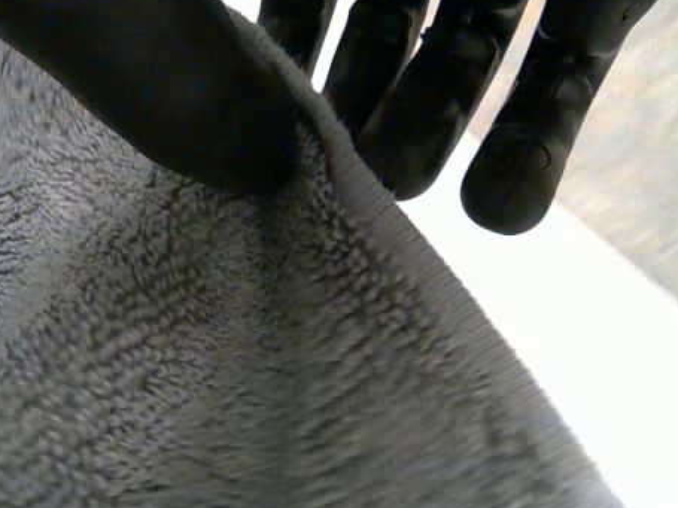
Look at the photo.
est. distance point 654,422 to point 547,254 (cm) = 16.0
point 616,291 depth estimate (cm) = 44.5
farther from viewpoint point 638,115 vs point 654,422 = point 638,115
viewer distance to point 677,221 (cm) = 49.8
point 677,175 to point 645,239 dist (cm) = 5.9
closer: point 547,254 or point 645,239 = point 547,254
